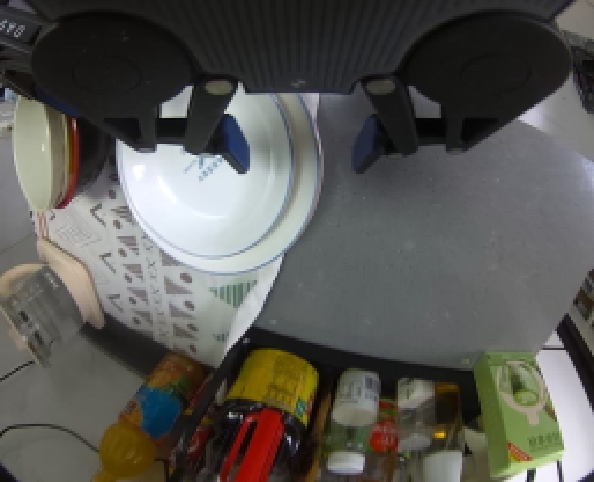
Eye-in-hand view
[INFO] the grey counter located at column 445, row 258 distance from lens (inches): 9
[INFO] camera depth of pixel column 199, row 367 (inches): 16
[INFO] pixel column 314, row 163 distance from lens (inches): 7
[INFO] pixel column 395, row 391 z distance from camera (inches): 12
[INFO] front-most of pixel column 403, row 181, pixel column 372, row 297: pixel column 403, row 181
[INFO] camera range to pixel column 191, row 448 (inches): 11
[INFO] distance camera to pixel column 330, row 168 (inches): 9
